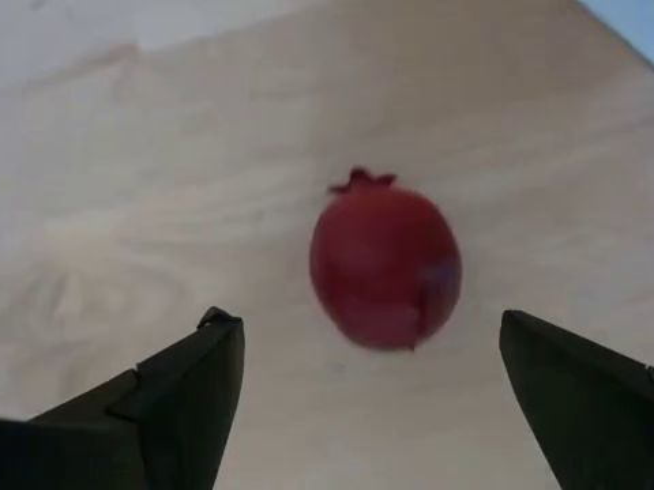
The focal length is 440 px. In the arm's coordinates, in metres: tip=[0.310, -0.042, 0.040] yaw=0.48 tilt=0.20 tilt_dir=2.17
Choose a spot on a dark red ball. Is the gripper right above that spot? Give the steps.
Dark red ball: pixel (384, 266)
Where the gripper would land: (368, 311)
Offset right in the image ≈ 0.004 m
Offset up in the image ≈ 0.012 m
Image right, in the arm's axes = (cos(yaw), sin(yaw)) = (cos(0.48), sin(0.48)) = (0.887, 0.462)
Image up, in the arm's axes = (-sin(yaw), cos(yaw)) = (-0.462, 0.887)
Move = offset right × image right + offset up × image up = 0.004 × (0.887, 0.462) + 0.012 × (-0.462, 0.887) = (-0.002, 0.012) m
New position = tip + move = (0.310, -0.042) + (-0.002, 0.012) = (0.308, -0.030) m
Distance to move = √((-0.002)² + 0.012²) = 0.012 m
Lined up (within 0.02 m)? 0.012 < 0.02, so yes
